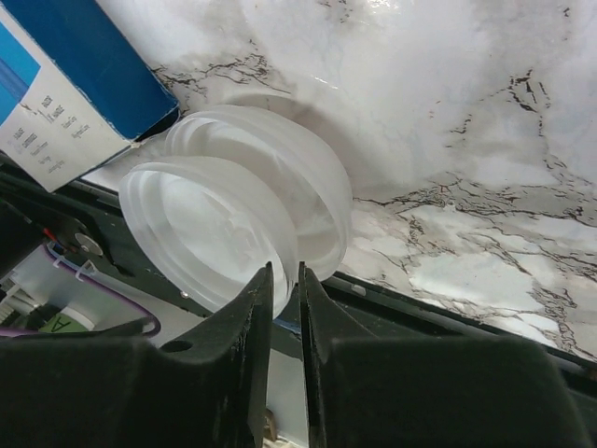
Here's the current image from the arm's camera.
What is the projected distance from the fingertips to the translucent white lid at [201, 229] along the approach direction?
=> 0.034 metres
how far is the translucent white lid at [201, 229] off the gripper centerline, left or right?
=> left by 0.043 metres
